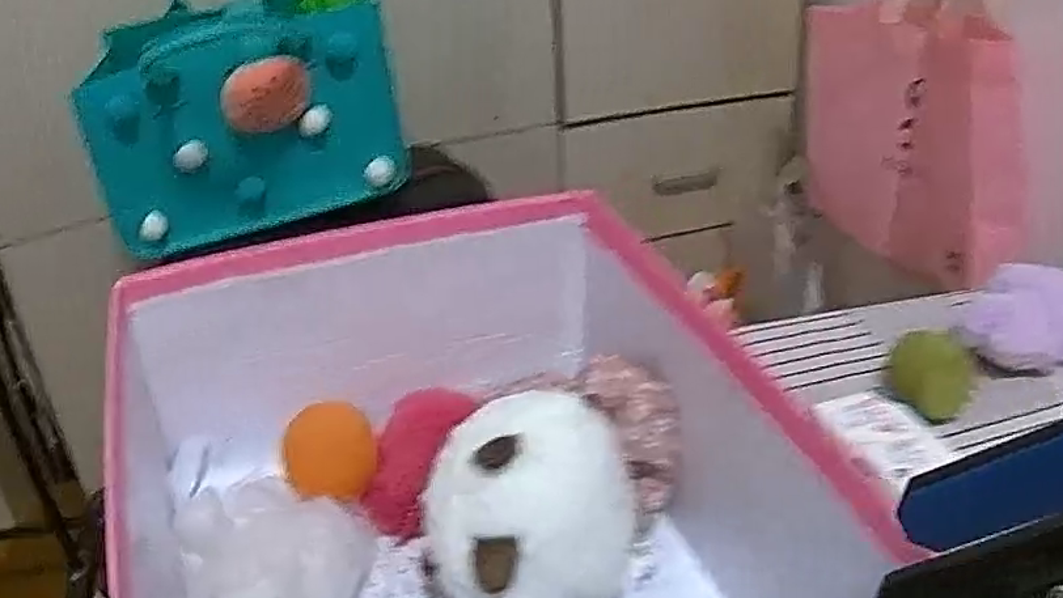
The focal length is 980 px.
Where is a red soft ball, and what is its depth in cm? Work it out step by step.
Location: (411, 437)
Endpoints: (378, 526), (444, 388)
Size in pixels = sqrt((444 - 378)**2 + (526 - 388)**2) = 153 px
Physical size ~ 6.1 cm
Depth = focal length * physical size / size in pixels = 980 * 6.1 / 153 = 39.1 cm
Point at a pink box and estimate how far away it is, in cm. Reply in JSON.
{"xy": [351, 249], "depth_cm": 38.6}
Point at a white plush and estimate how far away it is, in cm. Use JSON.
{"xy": [521, 522], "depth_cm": 31.5}
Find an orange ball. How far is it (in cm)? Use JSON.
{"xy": [329, 448], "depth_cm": 36.5}
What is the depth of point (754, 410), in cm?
31.1
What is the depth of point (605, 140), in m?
1.197
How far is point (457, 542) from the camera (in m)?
0.323
